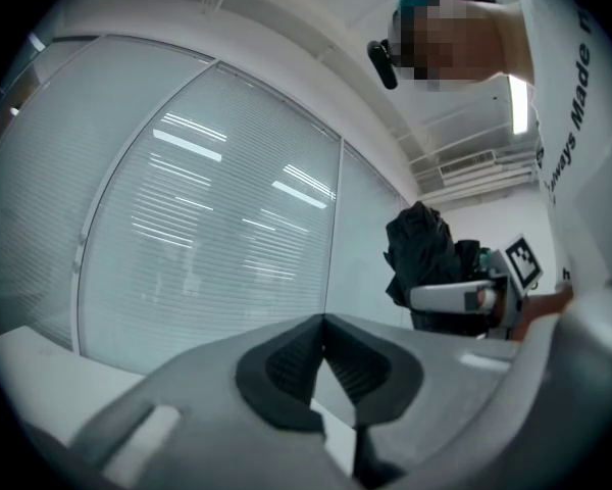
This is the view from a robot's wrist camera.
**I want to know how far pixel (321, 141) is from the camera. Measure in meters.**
1.223 m

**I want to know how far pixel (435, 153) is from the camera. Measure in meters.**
2.300 m

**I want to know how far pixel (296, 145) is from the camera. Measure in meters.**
1.049 m

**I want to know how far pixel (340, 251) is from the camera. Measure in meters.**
1.158 m

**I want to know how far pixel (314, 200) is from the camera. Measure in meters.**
1.082 m

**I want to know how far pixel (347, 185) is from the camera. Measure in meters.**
1.335 m

